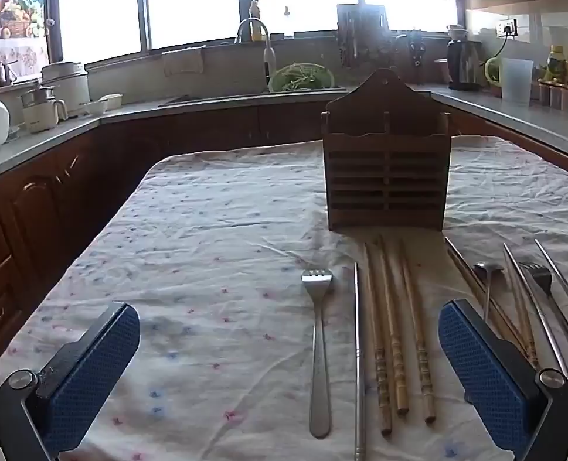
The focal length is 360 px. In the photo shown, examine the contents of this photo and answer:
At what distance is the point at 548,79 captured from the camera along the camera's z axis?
41.37 inches

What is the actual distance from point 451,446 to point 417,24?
2243 millimetres

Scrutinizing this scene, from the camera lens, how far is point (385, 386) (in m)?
0.220

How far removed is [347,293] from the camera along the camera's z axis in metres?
0.318

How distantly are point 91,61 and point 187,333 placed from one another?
2278 millimetres

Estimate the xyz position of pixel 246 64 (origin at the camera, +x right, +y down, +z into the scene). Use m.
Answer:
(-0.203, -0.879, 1.780)

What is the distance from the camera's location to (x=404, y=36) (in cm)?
156.3

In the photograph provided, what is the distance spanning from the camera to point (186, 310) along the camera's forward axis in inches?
12.32

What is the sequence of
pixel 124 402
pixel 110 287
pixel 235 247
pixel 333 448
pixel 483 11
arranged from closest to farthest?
pixel 333 448, pixel 124 402, pixel 110 287, pixel 235 247, pixel 483 11

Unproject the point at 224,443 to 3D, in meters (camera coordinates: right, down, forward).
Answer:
(-0.036, 0.131, 0.191)

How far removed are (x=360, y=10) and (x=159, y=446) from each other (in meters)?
1.876

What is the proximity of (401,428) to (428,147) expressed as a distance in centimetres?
29.2

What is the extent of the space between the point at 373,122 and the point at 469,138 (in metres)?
0.408

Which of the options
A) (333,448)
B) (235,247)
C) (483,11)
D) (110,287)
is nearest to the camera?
(333,448)

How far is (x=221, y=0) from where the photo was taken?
5.925 ft

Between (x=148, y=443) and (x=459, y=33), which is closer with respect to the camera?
(x=148, y=443)

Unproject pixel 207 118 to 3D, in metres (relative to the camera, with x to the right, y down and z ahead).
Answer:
(-0.310, -0.448, 1.392)

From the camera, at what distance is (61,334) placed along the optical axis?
10.91 inches

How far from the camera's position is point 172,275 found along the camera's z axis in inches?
14.26

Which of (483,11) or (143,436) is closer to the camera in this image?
(143,436)

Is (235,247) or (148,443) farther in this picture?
(235,247)

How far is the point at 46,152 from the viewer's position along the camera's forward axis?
1.049 meters

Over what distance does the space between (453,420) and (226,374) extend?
158 millimetres
